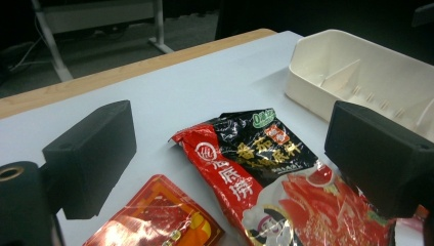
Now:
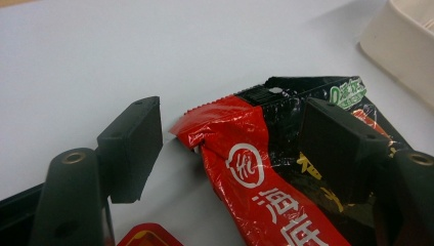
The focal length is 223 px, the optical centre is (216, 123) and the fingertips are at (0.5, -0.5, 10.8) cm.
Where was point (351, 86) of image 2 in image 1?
[267, 113]
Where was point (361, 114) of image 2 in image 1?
[274, 127]
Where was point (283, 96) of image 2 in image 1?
[226, 120]
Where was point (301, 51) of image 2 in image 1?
[246, 100]
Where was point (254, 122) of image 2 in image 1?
[208, 131]
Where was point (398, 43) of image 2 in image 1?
[300, 89]
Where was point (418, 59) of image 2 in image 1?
[312, 97]
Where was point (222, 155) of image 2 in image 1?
[193, 146]
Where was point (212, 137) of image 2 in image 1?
[187, 137]
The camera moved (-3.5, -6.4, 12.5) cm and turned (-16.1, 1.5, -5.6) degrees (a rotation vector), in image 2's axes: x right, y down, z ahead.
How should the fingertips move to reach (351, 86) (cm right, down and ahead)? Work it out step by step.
Match in image 1: (267, 113)
Lens distortion: small
Without the rotation = (267, 113) rotated by (16.1, -1.5, 5.6) degrees = (267, 53)
Disparity in x = 267 − 351 = -84 px
Pixels from centre = 267 − 216 = 51 px
Depth = (focal length × move right − pixels from centre × move ahead) / disparity = (223 × (-3.5) − 51 × 12.5) / (-84) = (-780.5 − 637.5) / (-84) = -1418 / (-84) = 16.9 cm
Right of the camera = (x − centre x) × depth / focal length = (351 − 216) × 16.9 / 223 = 10.2 cm
Down from the camera = (y − centre y) × depth / focal length = (86 − 123) × 16.9 / 223 = -2.8 cm
From the fingertips = (right, down, depth) − fingertips = (10.2, -2.8, 16.9) − (0.5, -0.5, 10.8) = (9.7, -2.3, 6.1) cm
Between the fingers? no
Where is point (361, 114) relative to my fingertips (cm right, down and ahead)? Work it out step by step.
Match in image 1: (274, 127)
Lens distortion: small
Without the rotation = (274, 127) rotated by (16.1, -1.5, 5.6) degrees = (272, 69)
Disparity in x = 272 − 361 = -89 px
Pixels from centre = 272 − 216 = 56 px
Depth = (focal length × move right − pixels from centre × move ahead) / disparity = (223 × (-3.5) − 56 × 12.5) / (-89) = (-780.5 − 700) / (-89) = -1480.5 / (-89) = 16.6 cm
Right of the camera = (x − centre x) × depth / focal length = (361 − 216) × 16.6 / 223 = 10.8 cm
Down from the camera = (y − centre y) × depth / focal length = (114 − 123) × 16.6 / 223 = -0.7 cm
From the fingertips = (right, down, depth) − fingertips = (10.8, -0.7, 16.6) − (0.5, -0.5, 10.8) = (10.3, -0.2, 5.8) cm
Between the fingers? no
